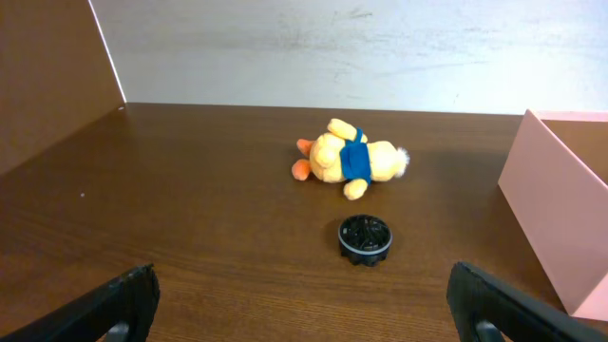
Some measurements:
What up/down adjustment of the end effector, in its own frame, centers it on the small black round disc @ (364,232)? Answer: 11.7 cm down.
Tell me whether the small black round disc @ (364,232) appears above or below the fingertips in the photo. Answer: Above.
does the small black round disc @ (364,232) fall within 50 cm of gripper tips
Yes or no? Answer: Yes.
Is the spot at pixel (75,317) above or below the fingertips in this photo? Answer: Below.
